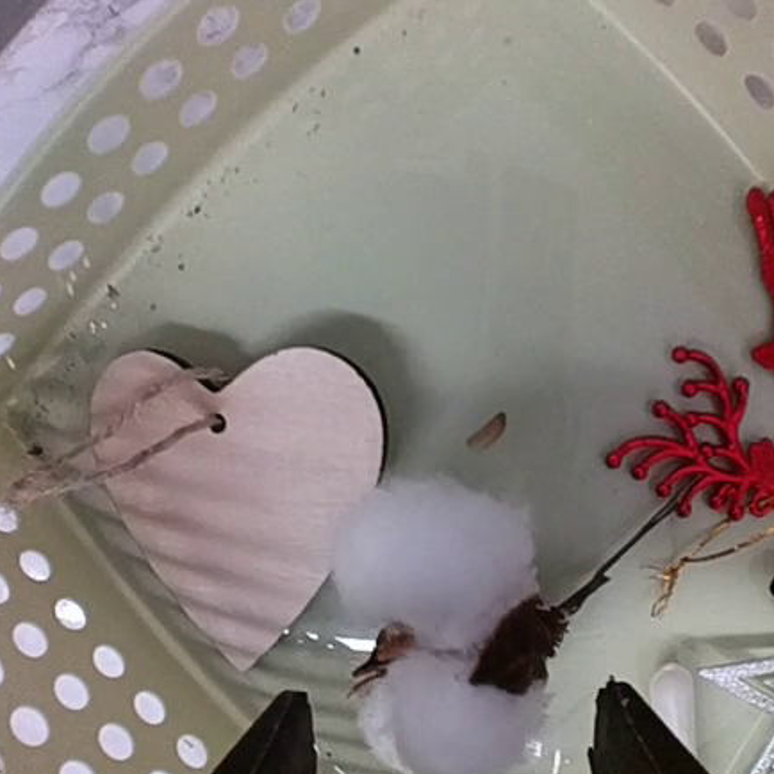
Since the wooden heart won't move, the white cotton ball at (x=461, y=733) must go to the left in the image to meet it.
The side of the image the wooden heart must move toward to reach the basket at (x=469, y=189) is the right.
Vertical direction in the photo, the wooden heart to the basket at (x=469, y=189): up.
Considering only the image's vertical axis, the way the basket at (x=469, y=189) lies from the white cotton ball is up.
